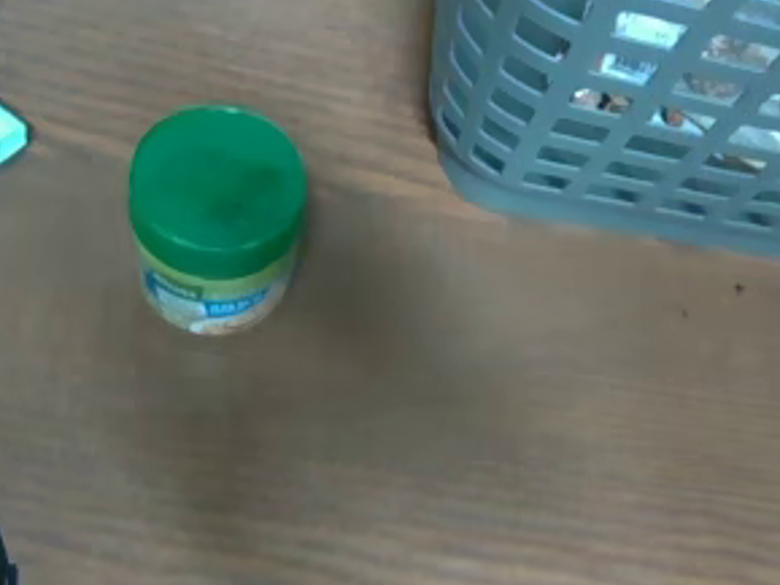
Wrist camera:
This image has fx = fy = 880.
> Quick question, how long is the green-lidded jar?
95 mm.
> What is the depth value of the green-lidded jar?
331 mm.
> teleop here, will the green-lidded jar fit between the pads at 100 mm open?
Yep.
